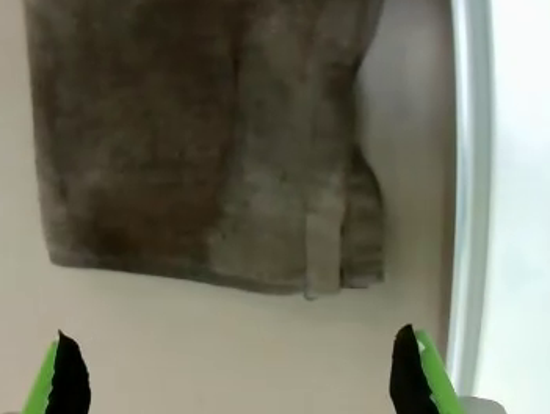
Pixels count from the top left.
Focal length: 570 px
What distance separates the spot at pixel 75,52 from the camera? Reply in plain English. Its depth is about 236 millimetres.
What distance separates the spot at pixel 88,68 from the camera? Reply in plain English. Its depth is about 237 millimetres.
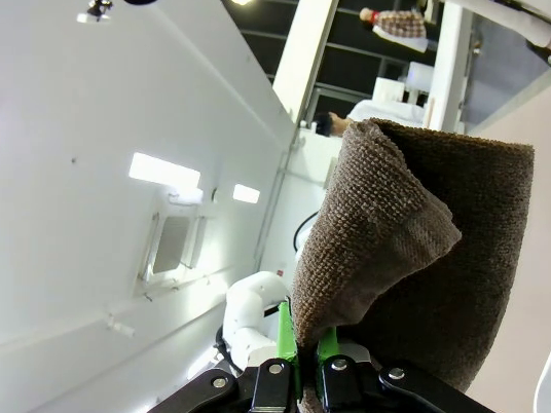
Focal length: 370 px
What distance separates the spot at pixel 405,363 from the camera? Reply in plain English. Its depth is about 97 millimetres.
What distance separates the spot at pixel 69,57 from the camera? Reply in plain English. Its depth is about 1585 millimetres.
